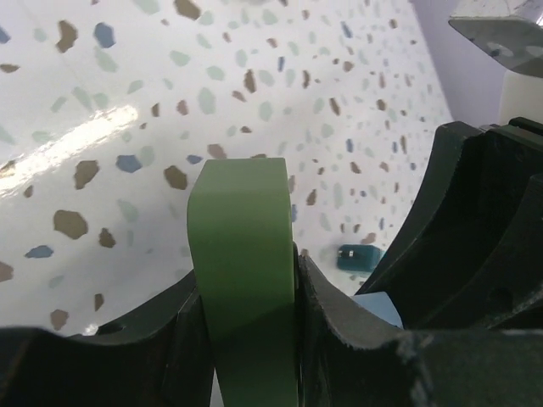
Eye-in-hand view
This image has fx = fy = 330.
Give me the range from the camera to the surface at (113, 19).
About 21.0 centimeters from the camera.
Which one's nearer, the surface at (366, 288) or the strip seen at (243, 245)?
The strip seen at (243, 245) is closer to the camera.
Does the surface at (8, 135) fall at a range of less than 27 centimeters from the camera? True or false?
True.
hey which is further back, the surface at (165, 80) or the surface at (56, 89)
The surface at (165, 80), I'd say.
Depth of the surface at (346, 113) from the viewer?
I'd say 36.9 centimeters.
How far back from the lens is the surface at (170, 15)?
Close to 23.7 centimeters.
